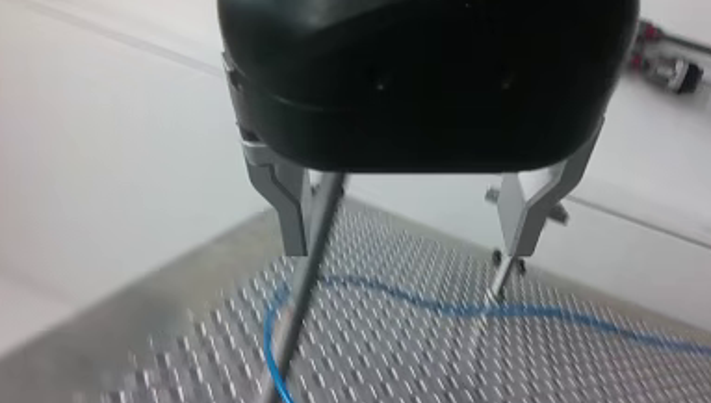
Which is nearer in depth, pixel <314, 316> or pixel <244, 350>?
Pixel <244, 350>.
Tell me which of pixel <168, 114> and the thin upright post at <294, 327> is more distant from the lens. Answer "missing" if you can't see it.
Pixel <168, 114>.
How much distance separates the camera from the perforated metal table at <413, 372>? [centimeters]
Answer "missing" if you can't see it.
About 38.0 centimetres.
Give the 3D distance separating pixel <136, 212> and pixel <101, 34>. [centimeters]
About 41.1 centimetres.
